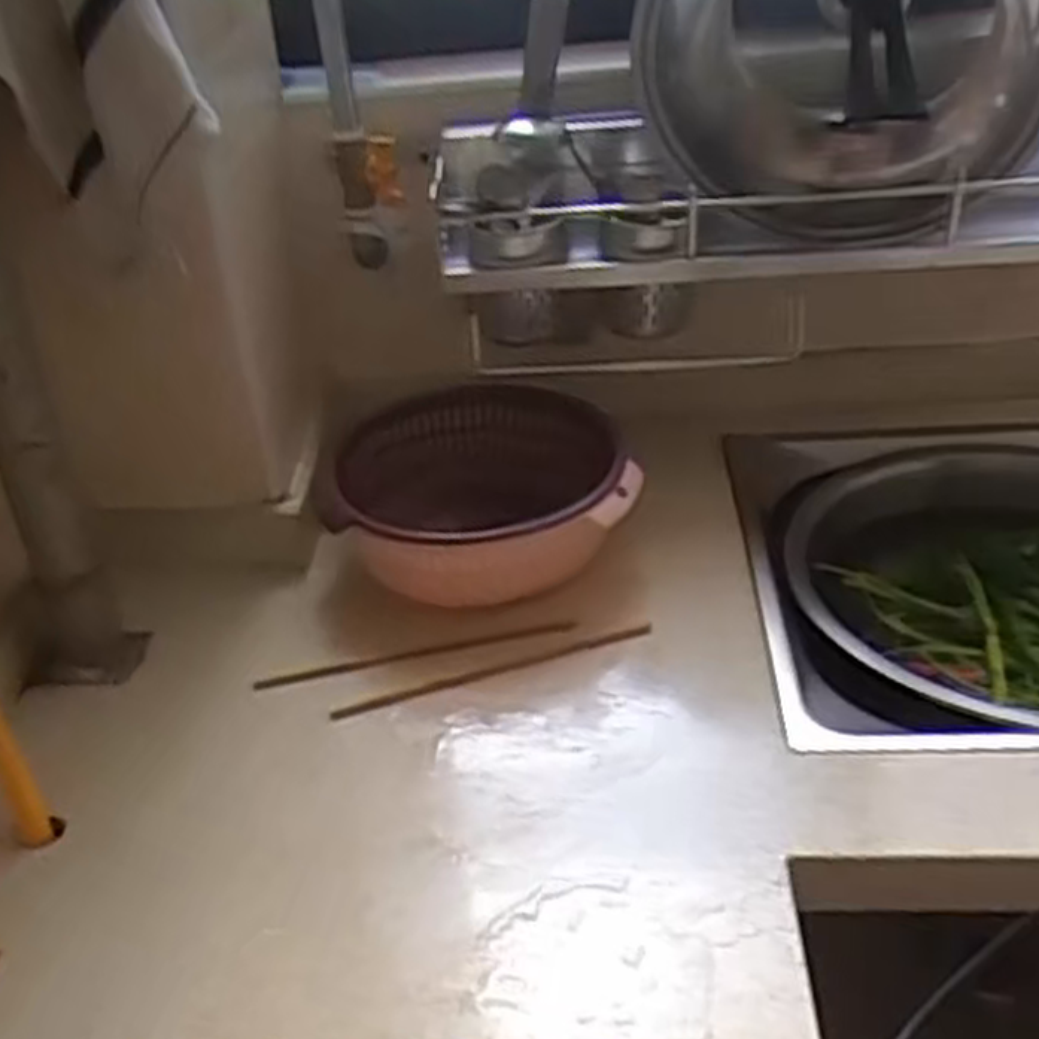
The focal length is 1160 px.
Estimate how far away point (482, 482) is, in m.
0.89
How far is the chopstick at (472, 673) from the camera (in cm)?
82.1
